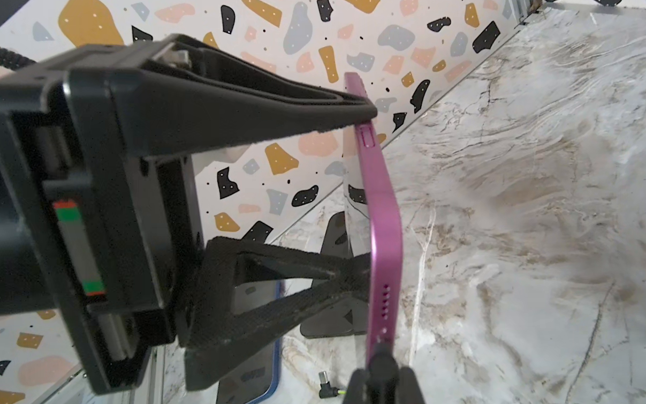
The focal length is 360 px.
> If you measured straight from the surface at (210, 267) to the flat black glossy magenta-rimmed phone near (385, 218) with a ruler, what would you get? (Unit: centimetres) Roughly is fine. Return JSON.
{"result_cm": 11}
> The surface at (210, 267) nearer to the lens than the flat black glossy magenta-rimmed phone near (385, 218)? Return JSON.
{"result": false}
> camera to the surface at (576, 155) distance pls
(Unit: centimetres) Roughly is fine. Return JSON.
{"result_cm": 31}
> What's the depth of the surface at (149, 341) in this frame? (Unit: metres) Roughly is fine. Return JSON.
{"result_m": 0.15}
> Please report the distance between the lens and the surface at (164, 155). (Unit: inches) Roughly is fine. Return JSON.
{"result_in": 4}
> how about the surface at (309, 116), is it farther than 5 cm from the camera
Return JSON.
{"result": true}
